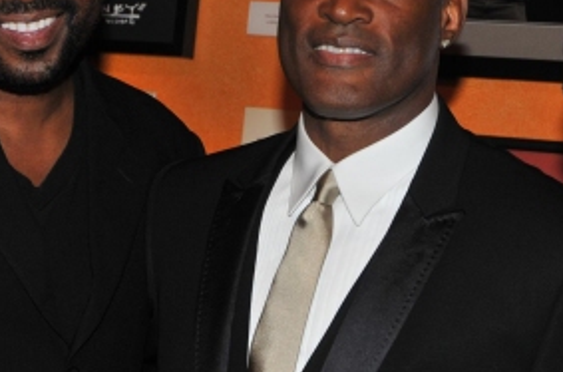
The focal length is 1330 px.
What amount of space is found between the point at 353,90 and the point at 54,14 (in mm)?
515

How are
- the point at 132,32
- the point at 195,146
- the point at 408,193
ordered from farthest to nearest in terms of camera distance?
the point at 132,32
the point at 195,146
the point at 408,193

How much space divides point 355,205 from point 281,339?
0.78 ft

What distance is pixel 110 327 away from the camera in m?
2.18

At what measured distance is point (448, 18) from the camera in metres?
2.10

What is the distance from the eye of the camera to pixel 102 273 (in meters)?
2.17

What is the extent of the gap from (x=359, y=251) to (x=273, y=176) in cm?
24

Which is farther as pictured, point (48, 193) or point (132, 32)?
point (132, 32)

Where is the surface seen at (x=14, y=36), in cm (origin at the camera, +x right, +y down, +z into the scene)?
(-43, -24, 211)

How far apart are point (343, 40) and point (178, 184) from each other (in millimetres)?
430

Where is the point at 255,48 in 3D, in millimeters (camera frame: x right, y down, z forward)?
(-62, -329, 3166)

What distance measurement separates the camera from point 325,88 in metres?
1.99

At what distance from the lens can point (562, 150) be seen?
9.39 ft

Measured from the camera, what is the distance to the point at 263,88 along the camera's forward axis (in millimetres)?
3161

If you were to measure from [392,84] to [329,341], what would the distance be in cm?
40

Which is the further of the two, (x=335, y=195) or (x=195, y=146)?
(x=195, y=146)

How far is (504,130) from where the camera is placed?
2.92 m

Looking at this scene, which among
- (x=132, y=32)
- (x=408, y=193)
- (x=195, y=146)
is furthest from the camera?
(x=132, y=32)

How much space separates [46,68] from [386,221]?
2.00ft

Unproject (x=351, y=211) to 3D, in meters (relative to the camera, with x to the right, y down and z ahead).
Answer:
(0.10, 0.04, 2.00)

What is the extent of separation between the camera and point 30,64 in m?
2.13

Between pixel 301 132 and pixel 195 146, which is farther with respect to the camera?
pixel 195 146

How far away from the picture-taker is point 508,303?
189 cm
